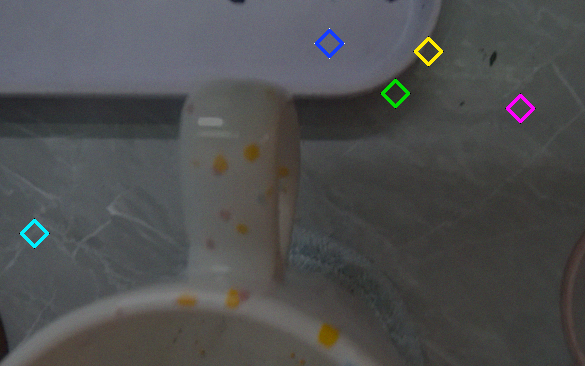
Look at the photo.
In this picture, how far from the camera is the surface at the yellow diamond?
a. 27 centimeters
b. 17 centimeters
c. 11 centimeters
b.
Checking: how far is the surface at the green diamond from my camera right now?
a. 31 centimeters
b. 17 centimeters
b.
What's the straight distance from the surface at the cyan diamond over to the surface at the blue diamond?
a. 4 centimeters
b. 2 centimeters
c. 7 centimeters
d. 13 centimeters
d.
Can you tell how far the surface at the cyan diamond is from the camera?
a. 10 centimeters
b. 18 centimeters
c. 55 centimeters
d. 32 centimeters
b.
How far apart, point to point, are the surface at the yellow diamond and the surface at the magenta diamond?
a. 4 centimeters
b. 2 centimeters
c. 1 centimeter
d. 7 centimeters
a.
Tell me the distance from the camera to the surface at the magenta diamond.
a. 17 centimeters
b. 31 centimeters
a.
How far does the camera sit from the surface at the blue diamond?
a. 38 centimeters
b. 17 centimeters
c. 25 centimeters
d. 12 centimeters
b.
